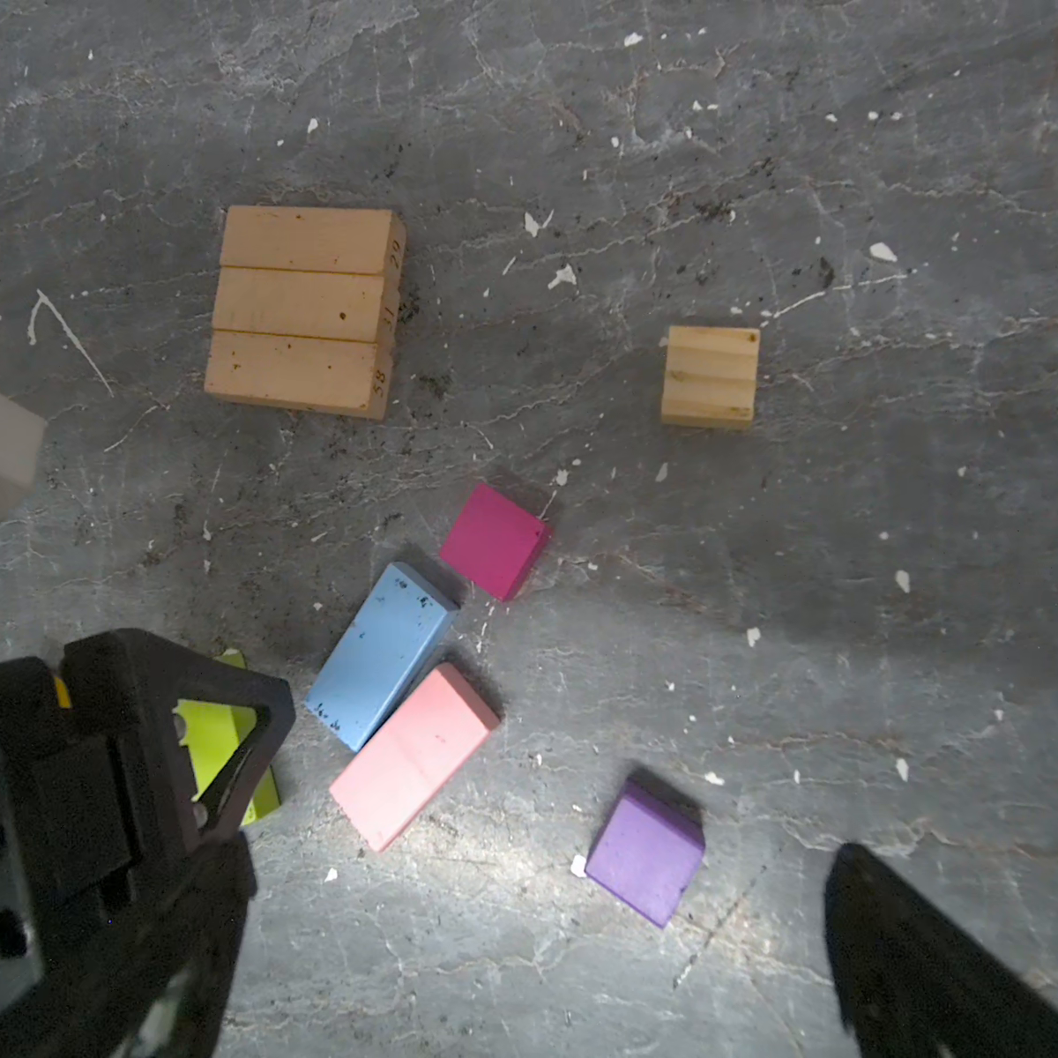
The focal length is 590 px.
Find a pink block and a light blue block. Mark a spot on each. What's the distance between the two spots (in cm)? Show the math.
Pink block: pixel (440, 725), depth ≈ 20.8 cm
Light blue block: pixel (405, 619), depth ≈ 21.4 cm
Difference across the image ≈ 3.7 cm
Depth difference = 21.4 − 20.8 = 0.6 cm
Straight-line distance = √(difference across the image² + depth difference²) = √(3.7² + 0.6²) = 3.7 cm
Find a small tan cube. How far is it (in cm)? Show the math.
Pixel: (710, 354)
Edge pixels: (707, 427), (713, 327)
Size in the image = √((713 − 707)² + (427 − 327)²) = 100 px
Physical size ≈ 3.2 cm
Distance from the camera = focal length × physical size ÷ size in the image = 590 × 3.2 ÷ 100 = 18.9 cm
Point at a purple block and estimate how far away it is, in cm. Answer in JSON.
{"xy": [651, 846], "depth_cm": 19.0}
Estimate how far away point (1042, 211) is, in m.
0.193
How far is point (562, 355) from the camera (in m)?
0.225
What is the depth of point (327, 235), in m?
0.235
